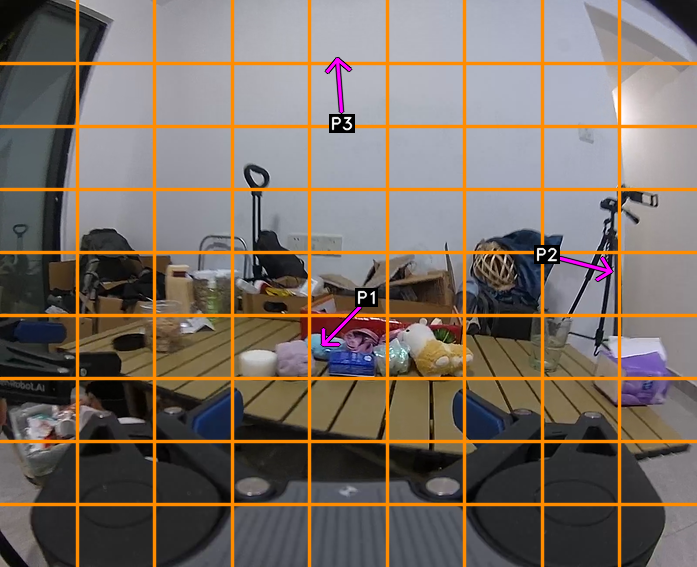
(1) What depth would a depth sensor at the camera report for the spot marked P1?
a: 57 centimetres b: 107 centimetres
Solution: a: 57 centimetres
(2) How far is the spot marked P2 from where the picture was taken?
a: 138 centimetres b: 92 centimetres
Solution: b: 92 centimetres
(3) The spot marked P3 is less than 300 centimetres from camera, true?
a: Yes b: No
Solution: a: Yes
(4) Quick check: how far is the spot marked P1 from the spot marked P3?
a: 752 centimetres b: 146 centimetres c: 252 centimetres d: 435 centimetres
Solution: b: 146 centimetres
